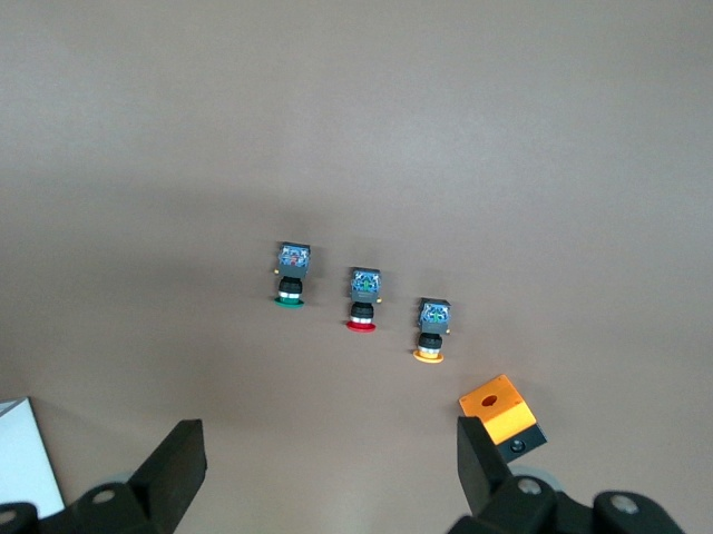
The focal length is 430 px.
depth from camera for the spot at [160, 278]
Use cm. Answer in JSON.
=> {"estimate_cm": 55.1}
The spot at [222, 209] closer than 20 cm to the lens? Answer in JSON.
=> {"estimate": false}
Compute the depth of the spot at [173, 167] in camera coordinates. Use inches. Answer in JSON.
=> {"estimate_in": 20.6}
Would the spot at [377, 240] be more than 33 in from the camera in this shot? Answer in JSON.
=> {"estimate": false}
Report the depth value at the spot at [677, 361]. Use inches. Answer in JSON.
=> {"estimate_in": 22.7}
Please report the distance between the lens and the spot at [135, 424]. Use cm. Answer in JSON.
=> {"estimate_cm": 59.5}
